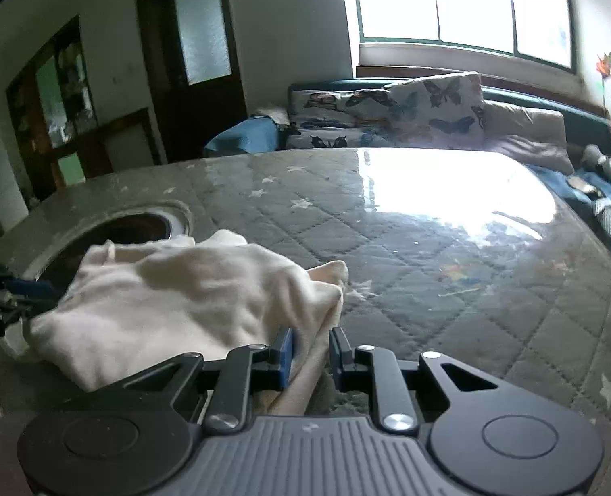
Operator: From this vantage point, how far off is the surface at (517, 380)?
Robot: approx. 13 cm
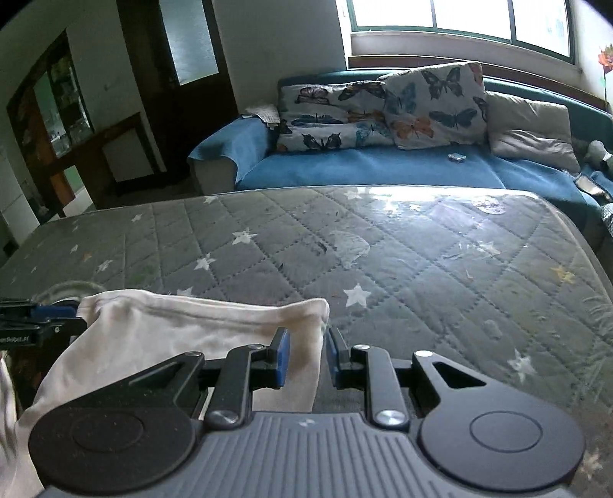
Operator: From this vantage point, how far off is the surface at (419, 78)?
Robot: approx. 114 cm
